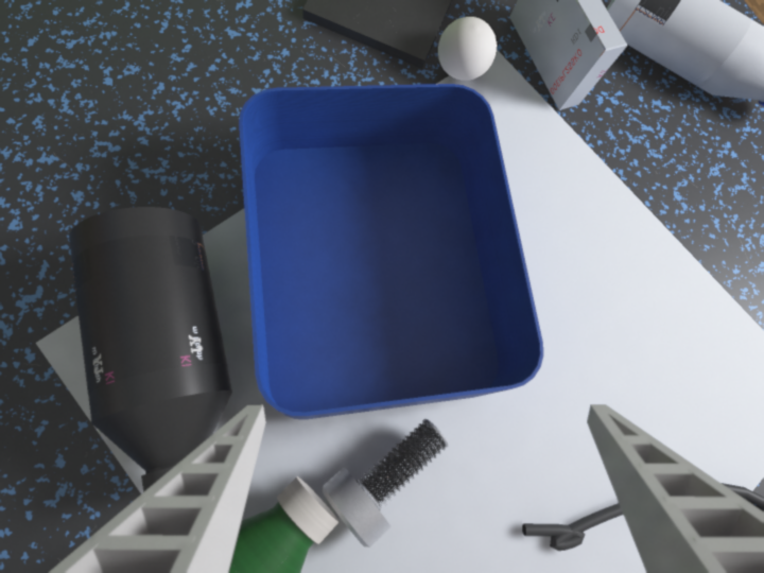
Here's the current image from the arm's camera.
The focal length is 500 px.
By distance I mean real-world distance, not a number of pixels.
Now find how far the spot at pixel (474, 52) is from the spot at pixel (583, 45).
7.0 cm
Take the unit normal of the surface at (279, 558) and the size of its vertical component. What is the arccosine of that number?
29 degrees
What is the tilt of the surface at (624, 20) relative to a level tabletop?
86 degrees
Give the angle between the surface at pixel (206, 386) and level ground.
49 degrees
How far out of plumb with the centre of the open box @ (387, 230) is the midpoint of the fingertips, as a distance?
9.4 cm
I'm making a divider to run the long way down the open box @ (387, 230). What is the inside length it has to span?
17.0 cm
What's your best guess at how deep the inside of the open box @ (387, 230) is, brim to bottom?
5.9 cm
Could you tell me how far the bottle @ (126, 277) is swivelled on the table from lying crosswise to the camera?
75 degrees
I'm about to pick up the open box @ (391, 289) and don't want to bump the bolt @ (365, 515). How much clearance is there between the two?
0.8 cm
